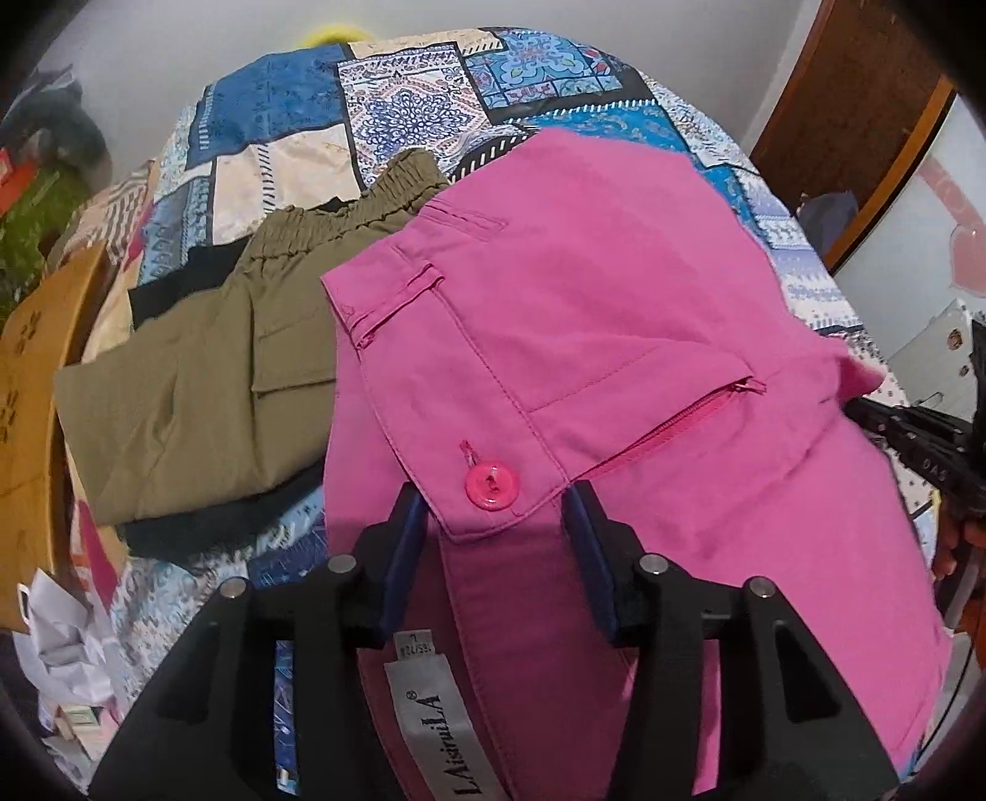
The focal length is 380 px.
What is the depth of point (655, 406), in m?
0.12
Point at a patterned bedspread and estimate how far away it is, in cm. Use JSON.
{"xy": [306, 129], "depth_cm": 31.1}
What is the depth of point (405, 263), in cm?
16.8
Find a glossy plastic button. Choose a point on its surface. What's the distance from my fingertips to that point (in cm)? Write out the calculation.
Where the fingertips would meet: at (494, 496), depth: about 13.1 cm
Glossy plastic button: at (491, 485), depth: about 11.0 cm
Ahead = object depth - fingertip depth = 11.0 - 13.1 = -2.1 cm
Right of the fingertips: about -0.1 cm
Down from the fingertips: about -0.9 cm
Total distance = sqrt(ahead^2 + right^2 + down^2) = sqrt((-2.1)^2 + (-0.1)^2 + (-0.9)^2) = 2.3 cm
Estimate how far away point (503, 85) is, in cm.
36.7
